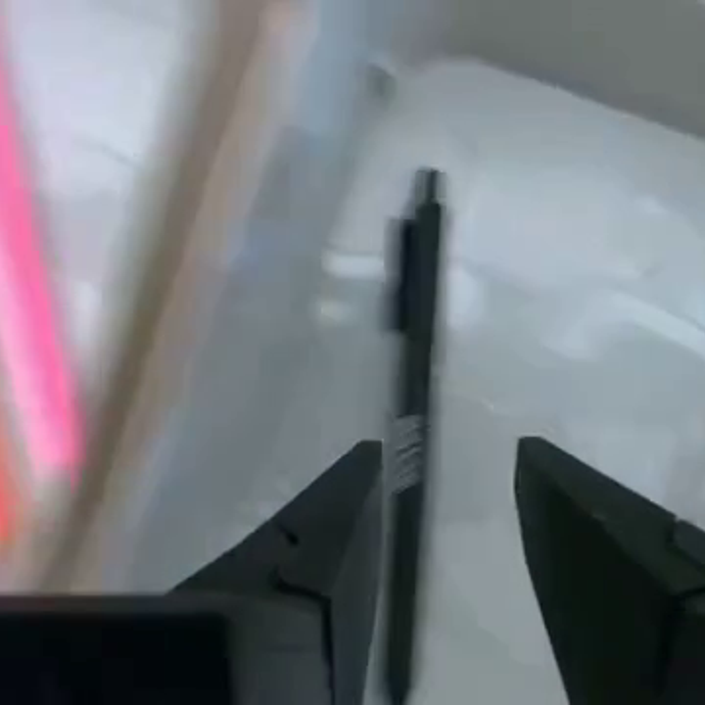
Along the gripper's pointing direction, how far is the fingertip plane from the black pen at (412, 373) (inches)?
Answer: approximately 2.6 in
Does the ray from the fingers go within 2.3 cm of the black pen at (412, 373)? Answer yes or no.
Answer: yes
